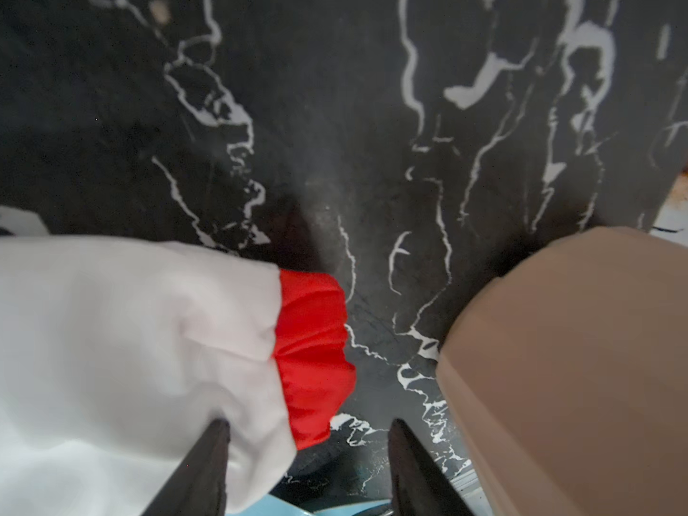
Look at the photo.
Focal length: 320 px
the tan pot at pixel <608, 361> observed depth - 104 millimeters.
measured depth of pixel <501, 379> - 120 millimeters.
front-most of pixel <440, 446>, pixel <656, 434> - Pixel <656, 434>.
closer to camera (pixel <435, 440> vs pixel <664, 337>) - Pixel <664, 337>.
pixel <565, 87> observed depth - 99 millimeters.
pixel <664, 33> z-depth - 102 millimeters.
